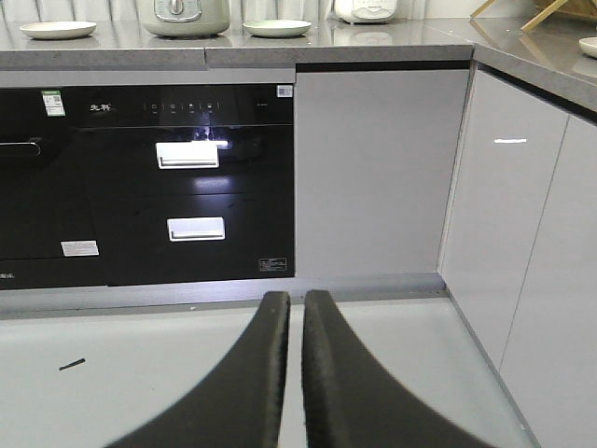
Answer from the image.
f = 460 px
the spot at 48,291 distance to camera: 1.48 m
further back: the spot at 562,243 or the spot at 381,145: the spot at 381,145
farther one between the spot at 48,54 and the spot at 93,284: the spot at 93,284
dist the spot at 381,145 to the spot at 48,291: 1.12 m
point-to-point distance the spot at 562,243–the spot at 195,228: 0.95 m
viewer distance to the spot at 576,25: 1.45 m
